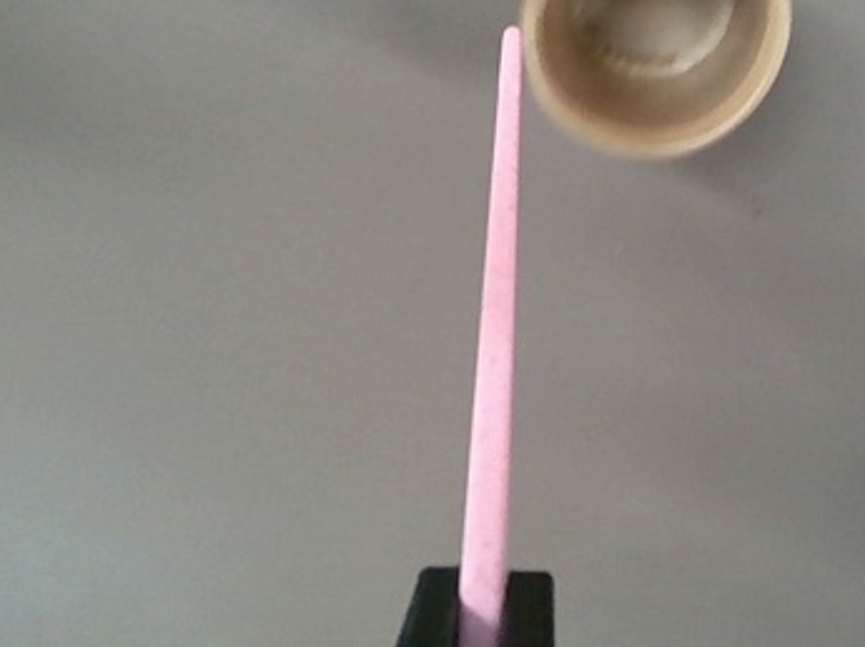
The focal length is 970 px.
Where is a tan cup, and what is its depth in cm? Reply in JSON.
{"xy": [658, 3], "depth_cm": 40.6}
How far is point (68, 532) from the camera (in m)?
0.545
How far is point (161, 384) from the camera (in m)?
0.504
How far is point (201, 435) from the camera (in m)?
0.513
